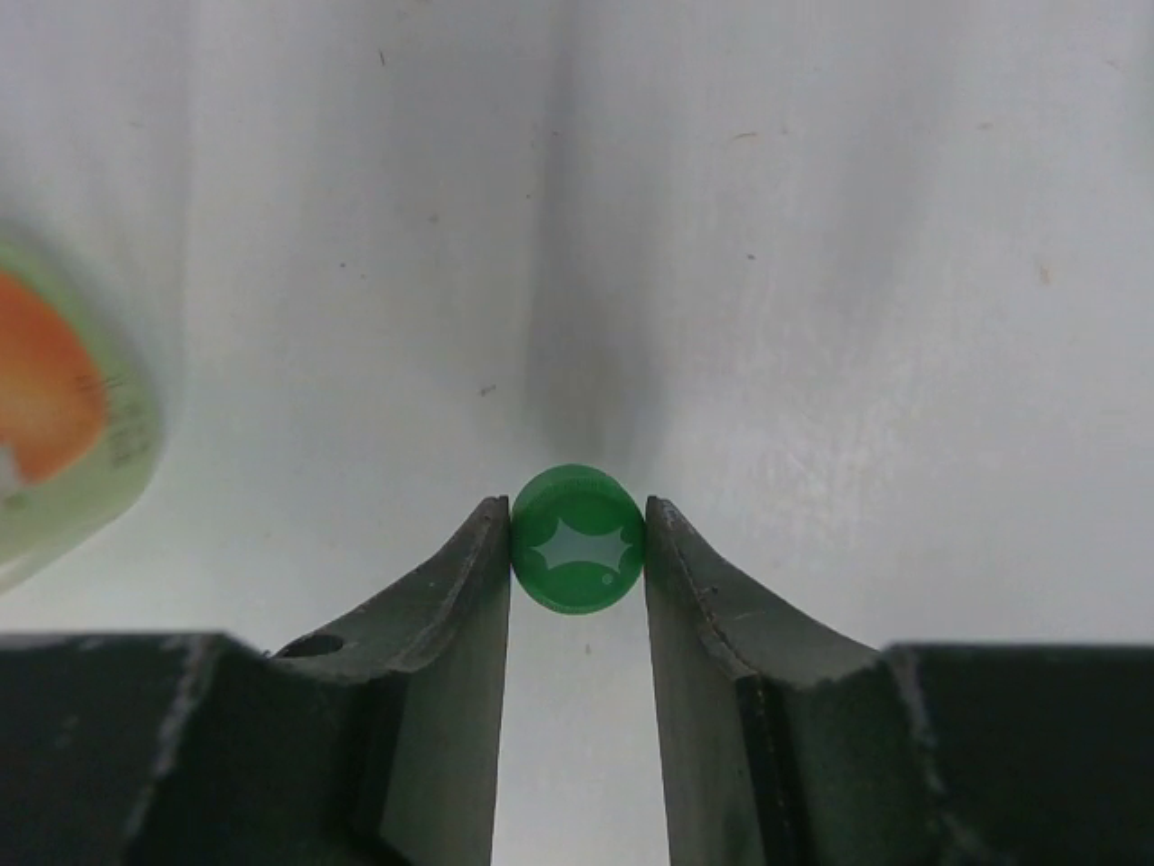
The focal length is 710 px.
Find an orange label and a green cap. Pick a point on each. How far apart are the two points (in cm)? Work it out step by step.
Orange label: at (54, 414), depth: about 14.2 cm
Green cap: at (579, 527), depth: about 14.1 cm
Offset across the image: about 11.0 cm
Depth offset = 14.2 - 14.1 = 0.1 cm
Total distance = sqrt(offset across the image^2 + depth offset^2) = sqrt(11.0^2 + 0.1^2) = 11.0 cm
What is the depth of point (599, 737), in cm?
18.9
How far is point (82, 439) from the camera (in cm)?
14.8
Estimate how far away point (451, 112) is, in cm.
15.4
